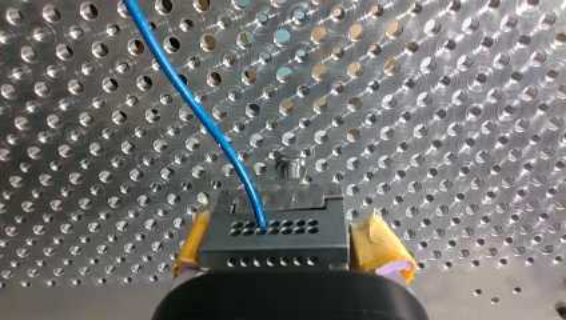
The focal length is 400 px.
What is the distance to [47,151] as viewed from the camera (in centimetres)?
25.4

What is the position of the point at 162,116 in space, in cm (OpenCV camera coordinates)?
(-7.4, -3.3, 24.2)

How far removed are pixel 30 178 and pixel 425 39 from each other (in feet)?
0.847

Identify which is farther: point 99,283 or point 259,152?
point 99,283

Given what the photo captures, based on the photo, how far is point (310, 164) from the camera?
25.8cm

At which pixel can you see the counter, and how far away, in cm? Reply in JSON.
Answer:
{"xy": [466, 100], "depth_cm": 23.6}

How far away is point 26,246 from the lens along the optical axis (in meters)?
0.293

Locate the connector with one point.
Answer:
[274, 244]

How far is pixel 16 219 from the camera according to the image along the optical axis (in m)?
0.282

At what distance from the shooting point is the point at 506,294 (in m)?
0.316

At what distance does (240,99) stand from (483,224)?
18.8 centimetres

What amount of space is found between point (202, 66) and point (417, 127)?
132mm

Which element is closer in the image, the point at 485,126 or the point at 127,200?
the point at 485,126

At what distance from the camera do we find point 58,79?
23.1 centimetres

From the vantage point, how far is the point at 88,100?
237mm

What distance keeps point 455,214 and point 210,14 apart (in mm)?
203

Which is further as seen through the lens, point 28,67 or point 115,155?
point 115,155

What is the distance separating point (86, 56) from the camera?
0.224 meters

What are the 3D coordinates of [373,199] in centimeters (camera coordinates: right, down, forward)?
(6.0, 1.9, 27.0)
